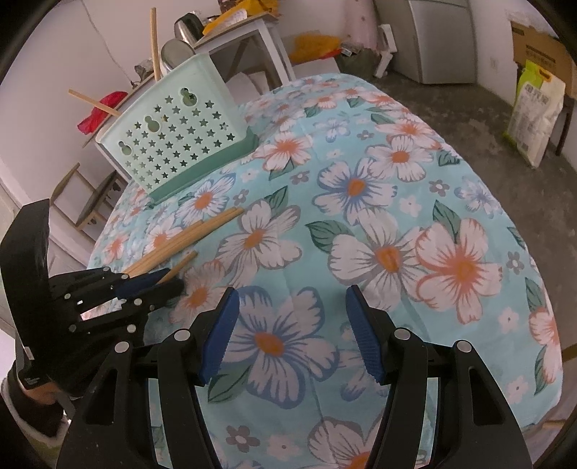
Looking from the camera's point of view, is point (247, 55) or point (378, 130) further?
point (247, 55)

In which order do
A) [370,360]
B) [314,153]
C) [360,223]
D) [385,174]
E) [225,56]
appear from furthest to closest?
[225,56], [314,153], [385,174], [360,223], [370,360]

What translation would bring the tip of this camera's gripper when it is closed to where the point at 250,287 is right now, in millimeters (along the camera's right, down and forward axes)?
(-30, -4, 11)

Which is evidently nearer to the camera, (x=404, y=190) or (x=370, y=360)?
(x=370, y=360)

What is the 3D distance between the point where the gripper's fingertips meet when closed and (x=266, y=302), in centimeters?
1.9

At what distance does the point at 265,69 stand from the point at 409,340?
5.224 ft

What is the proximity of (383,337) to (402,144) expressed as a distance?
7.30 inches

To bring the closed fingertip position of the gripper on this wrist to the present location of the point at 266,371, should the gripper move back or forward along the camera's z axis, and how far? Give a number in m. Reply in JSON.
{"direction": "back", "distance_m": 0.023}

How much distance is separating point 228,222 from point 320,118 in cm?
17.1

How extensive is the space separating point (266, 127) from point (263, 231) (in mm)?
185

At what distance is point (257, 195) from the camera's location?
191mm

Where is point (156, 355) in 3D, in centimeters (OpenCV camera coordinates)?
(-5.2, 4.4, 6.3)

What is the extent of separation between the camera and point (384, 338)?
0.07m

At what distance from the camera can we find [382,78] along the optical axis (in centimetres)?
144.0

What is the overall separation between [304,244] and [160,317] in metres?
0.13

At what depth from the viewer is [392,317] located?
0.354ft

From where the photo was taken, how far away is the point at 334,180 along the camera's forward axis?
175 millimetres

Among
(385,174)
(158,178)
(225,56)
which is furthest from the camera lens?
(225,56)

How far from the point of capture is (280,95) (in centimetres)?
36.4

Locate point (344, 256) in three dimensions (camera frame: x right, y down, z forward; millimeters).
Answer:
(31, 12, 135)

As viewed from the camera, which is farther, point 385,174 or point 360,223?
point 385,174

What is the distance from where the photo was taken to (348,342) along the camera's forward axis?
0.346ft

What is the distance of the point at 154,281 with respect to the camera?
0.16 metres

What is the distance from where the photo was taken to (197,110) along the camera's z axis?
0.20 m

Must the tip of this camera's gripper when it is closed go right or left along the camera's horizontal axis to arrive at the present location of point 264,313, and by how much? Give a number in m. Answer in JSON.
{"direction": "left", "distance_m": 0.019}

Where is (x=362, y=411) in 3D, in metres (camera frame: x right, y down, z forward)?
(0.032, 0.084, 0.079)

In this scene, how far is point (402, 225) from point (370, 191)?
38 mm
